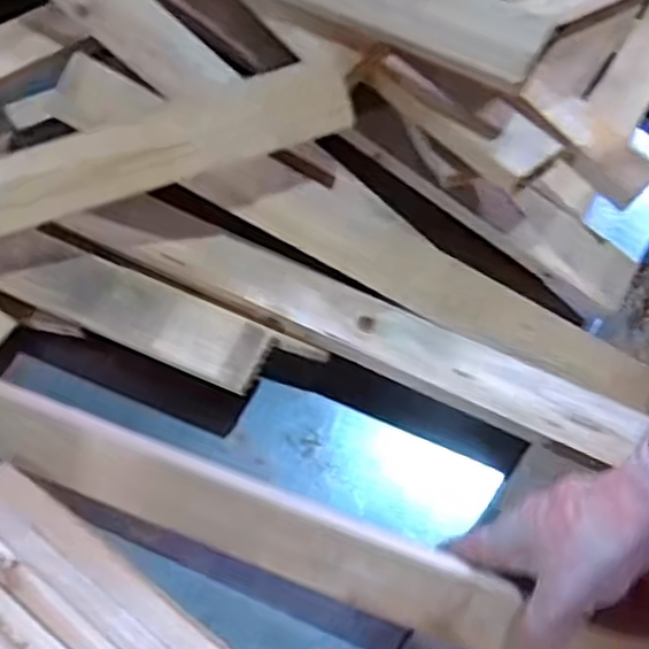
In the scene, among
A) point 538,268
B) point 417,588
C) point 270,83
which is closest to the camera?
point 417,588

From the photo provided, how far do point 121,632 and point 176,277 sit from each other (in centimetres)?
25.0

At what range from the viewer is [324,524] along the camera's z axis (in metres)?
0.502

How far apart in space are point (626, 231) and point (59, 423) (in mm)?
514

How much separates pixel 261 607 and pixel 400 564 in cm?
12.9

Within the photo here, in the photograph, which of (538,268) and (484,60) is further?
(538,268)

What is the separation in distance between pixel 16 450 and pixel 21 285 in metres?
0.121

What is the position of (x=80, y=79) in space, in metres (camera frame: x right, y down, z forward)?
(-0.179, -0.181, 0.587)

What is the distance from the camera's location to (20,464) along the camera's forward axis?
56.9 cm

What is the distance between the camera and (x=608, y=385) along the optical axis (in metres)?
0.562

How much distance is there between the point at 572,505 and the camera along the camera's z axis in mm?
447

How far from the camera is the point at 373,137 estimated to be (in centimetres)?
59.5

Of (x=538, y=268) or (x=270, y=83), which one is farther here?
(x=538, y=268)

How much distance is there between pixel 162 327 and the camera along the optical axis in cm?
56.9

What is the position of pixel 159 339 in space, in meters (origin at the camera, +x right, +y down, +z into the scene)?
(-0.119, 0.011, 0.570)

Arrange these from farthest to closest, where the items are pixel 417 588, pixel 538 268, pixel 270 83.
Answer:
pixel 538 268, pixel 270 83, pixel 417 588

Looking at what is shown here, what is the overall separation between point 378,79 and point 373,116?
0.036 m

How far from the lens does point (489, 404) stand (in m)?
0.551

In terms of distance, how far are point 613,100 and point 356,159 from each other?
0.281 m

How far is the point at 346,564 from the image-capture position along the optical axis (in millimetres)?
497

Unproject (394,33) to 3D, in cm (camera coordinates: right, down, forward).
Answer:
(4.8, -19.7, 51.9)

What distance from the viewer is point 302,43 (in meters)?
0.563

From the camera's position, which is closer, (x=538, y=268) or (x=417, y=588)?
(x=417, y=588)
